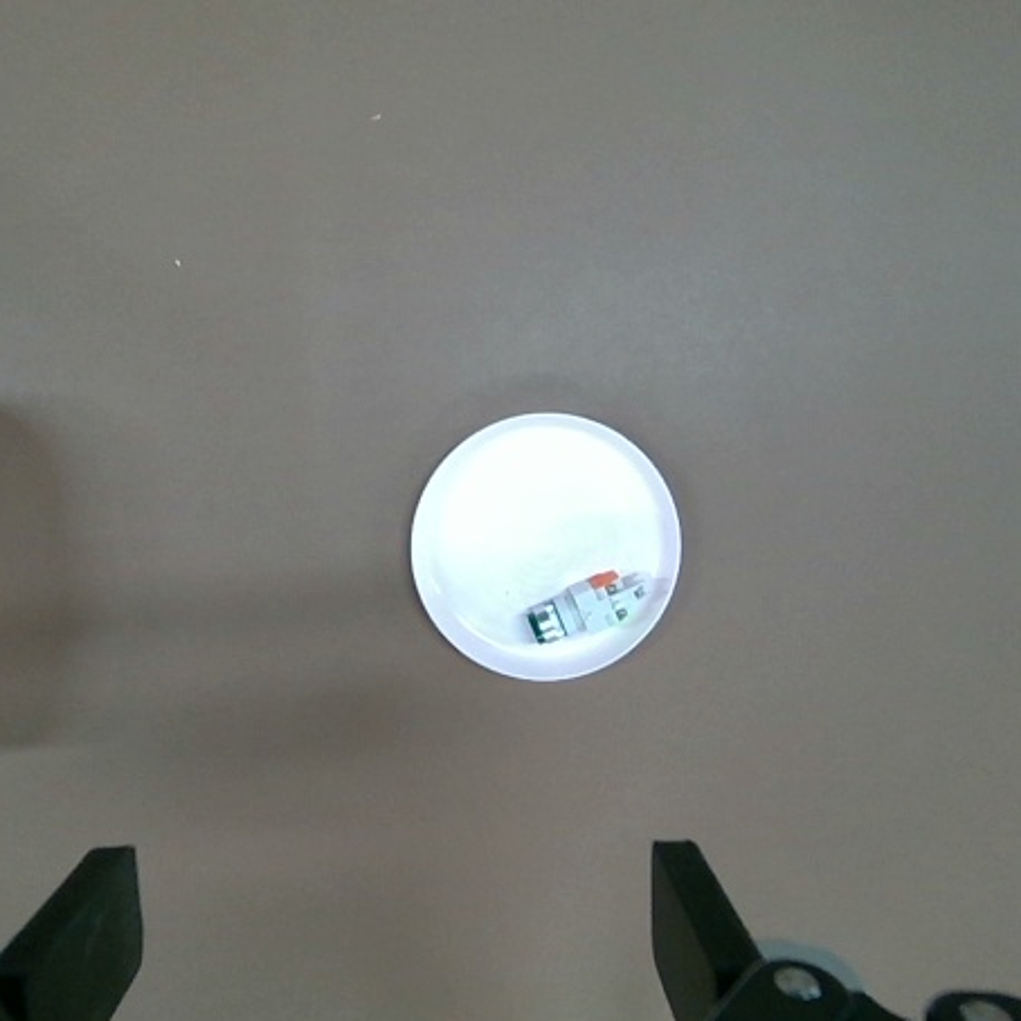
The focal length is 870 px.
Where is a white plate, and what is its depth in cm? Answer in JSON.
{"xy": [545, 504], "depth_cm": 60.6}
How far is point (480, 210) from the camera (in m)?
0.589
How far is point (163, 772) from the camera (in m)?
0.640
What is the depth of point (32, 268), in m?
0.601
